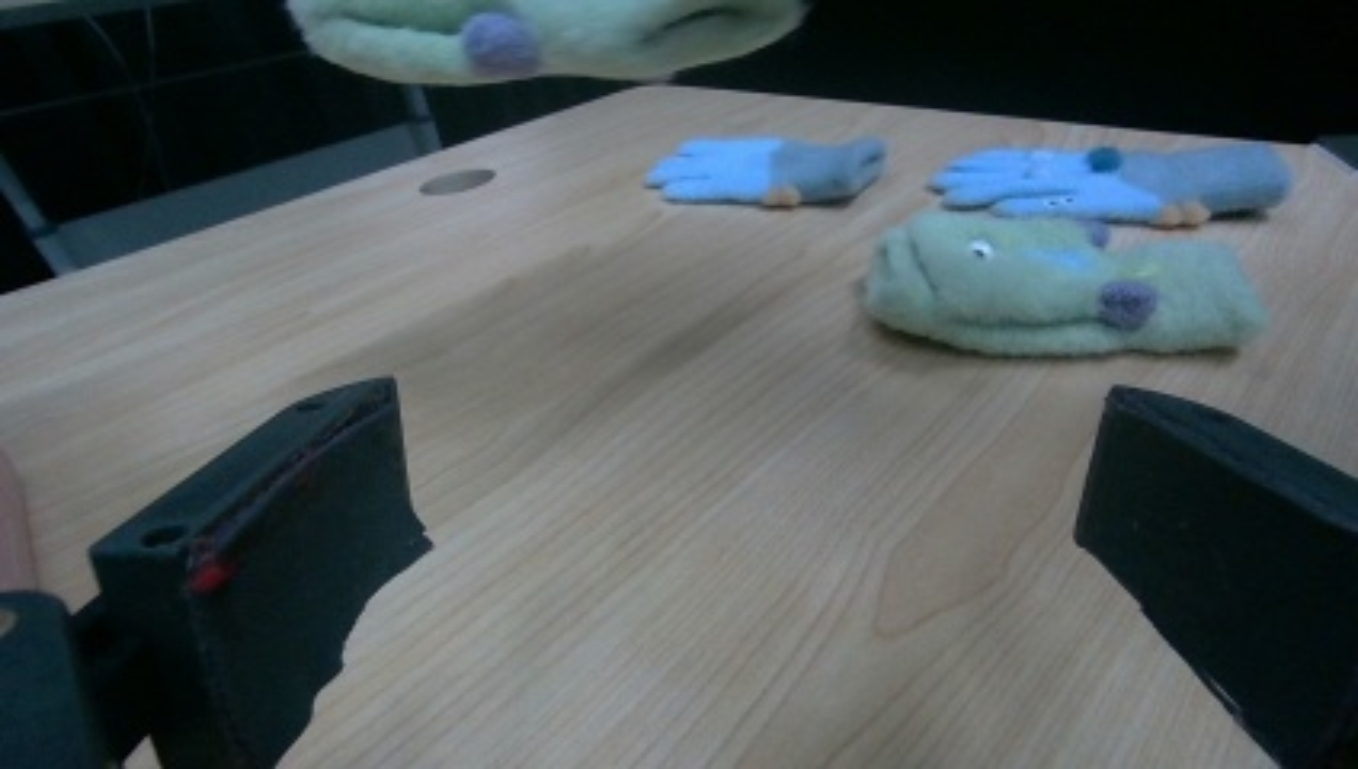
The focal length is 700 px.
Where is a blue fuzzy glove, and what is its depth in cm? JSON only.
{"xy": [770, 171], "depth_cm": 36.6}
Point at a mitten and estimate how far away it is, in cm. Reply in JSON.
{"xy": [1000, 286], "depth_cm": 21.9}
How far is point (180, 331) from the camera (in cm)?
31.5
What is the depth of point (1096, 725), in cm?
12.7
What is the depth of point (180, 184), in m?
1.489
